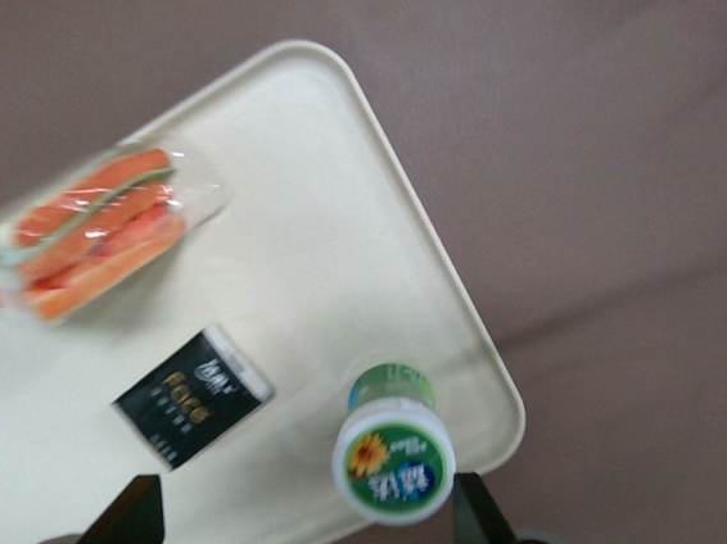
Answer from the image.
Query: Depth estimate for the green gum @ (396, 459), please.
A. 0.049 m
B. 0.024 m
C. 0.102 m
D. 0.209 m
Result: D. 0.209 m
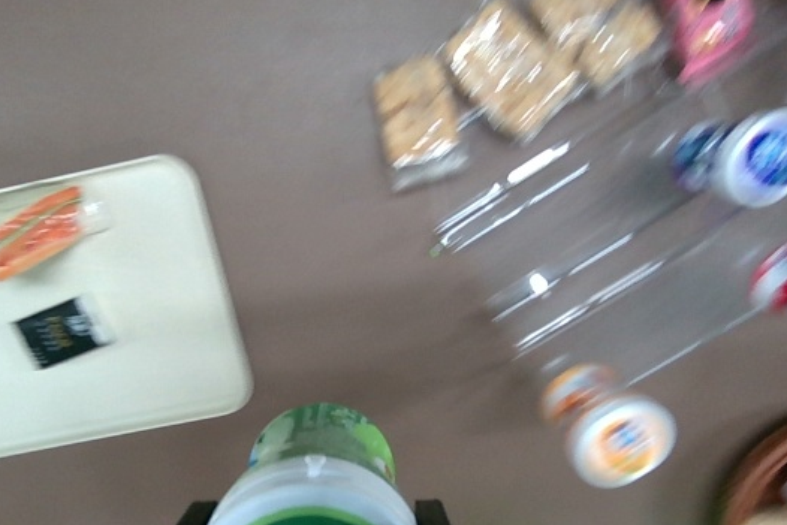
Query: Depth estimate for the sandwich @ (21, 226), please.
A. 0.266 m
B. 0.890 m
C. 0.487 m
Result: C. 0.487 m
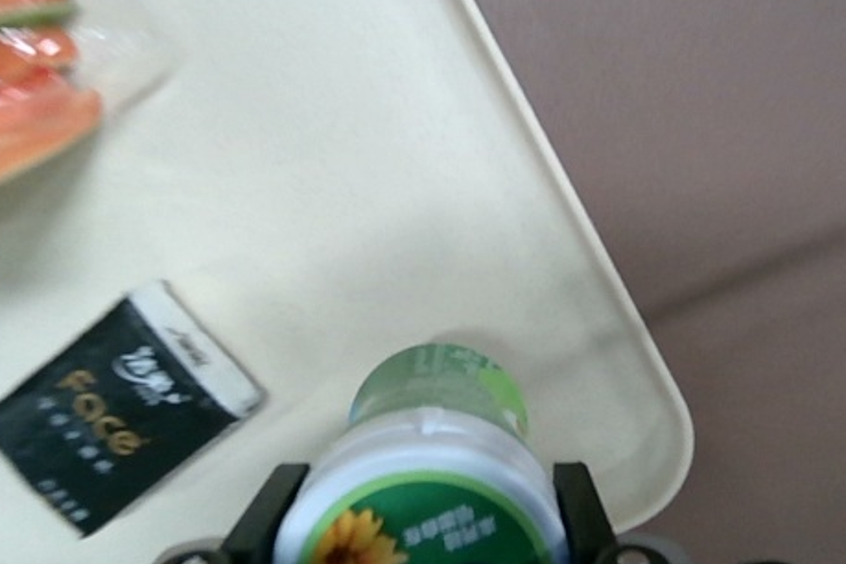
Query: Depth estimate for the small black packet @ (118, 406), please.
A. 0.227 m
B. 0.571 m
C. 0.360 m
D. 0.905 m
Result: A. 0.227 m
